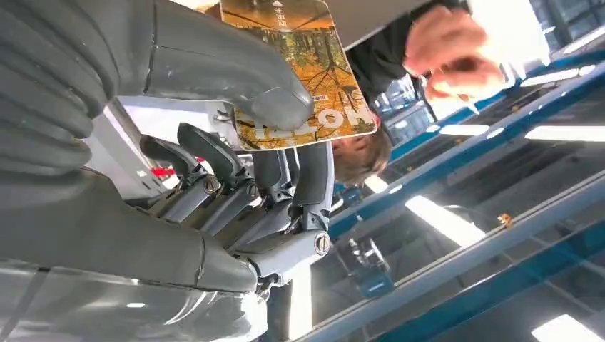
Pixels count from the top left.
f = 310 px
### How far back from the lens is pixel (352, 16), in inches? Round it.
16 in

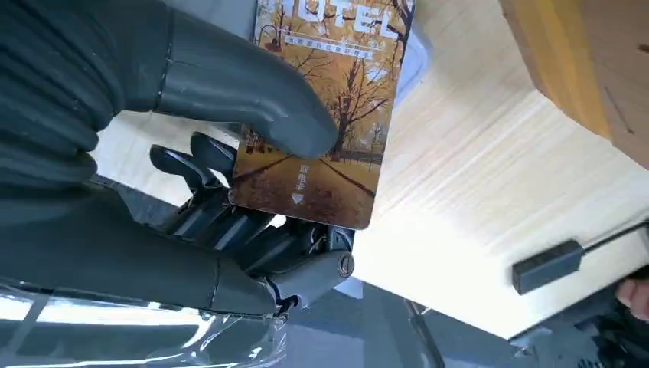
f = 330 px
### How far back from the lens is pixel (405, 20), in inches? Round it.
5 in

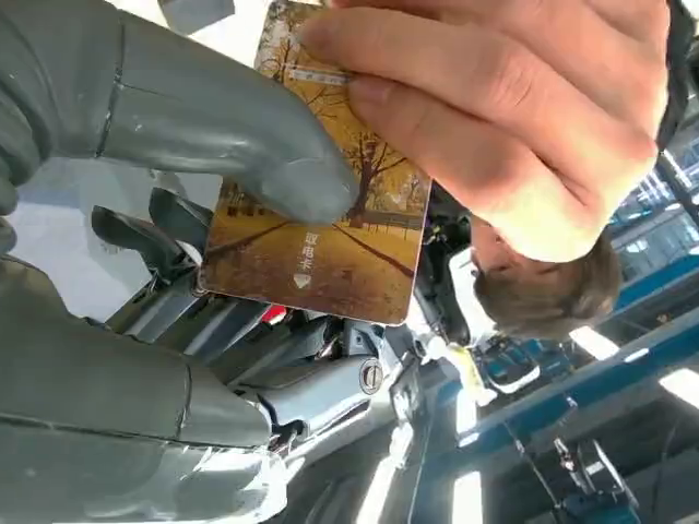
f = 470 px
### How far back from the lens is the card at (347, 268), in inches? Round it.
5 in

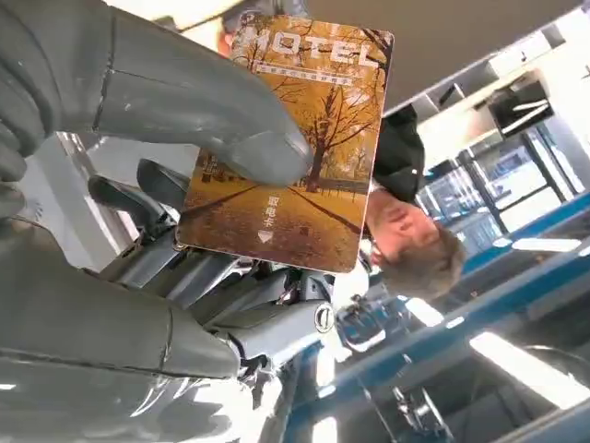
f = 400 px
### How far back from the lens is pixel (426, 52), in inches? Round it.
16 in

